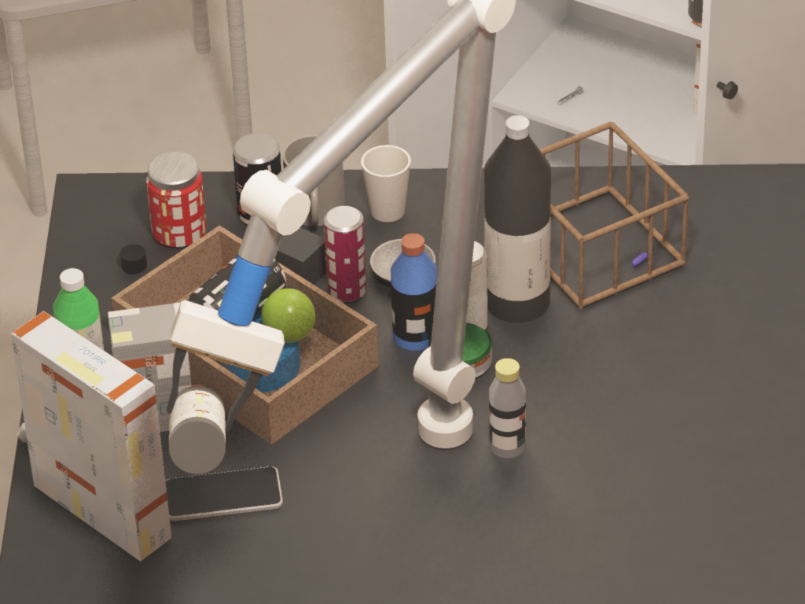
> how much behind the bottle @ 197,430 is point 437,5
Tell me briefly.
Roughly 1.42 m.
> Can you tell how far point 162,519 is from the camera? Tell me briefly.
Depth: 3.78 m.
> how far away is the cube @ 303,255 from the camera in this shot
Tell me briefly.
Roughly 4.13 m from the viewpoint.
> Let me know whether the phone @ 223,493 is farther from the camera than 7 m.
Nope.
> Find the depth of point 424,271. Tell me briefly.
Maybe 3.98 m.
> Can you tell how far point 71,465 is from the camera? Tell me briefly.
Depth: 3.78 m.
